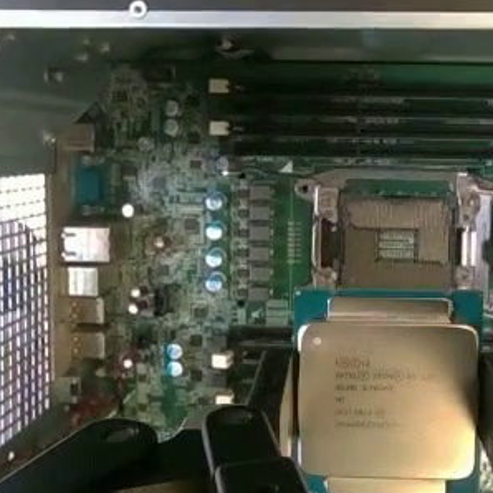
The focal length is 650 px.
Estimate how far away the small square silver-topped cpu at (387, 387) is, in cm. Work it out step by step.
Physical size ≈ 3.4 cm
Edge pixels: (387, 323), (387, 478)
Apparent size = 478 − 323 = 155 px
Depth = focal length × physical size ÷ apparent size = 650 × 3.4 ÷ 155 = 14.3 cm
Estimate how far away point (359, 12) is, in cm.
17.9
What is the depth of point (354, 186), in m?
0.332
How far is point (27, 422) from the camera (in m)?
0.283
